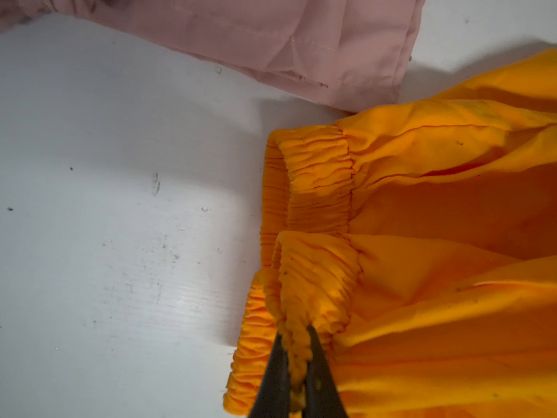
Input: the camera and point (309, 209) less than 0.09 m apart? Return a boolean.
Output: false
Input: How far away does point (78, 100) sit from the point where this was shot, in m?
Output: 0.132 m
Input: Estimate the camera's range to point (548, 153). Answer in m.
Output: 0.137 m
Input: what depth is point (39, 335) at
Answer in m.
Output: 0.153 m
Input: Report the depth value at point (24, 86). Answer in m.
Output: 0.128 m
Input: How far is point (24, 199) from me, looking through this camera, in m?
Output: 0.138 m
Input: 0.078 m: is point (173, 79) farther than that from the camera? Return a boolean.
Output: true
